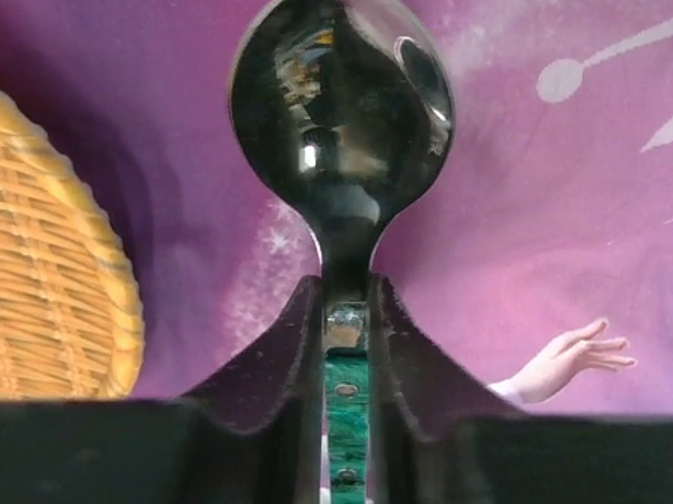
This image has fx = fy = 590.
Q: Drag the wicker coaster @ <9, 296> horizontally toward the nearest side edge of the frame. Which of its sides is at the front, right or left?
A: left
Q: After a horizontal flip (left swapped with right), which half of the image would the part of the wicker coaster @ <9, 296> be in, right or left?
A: right
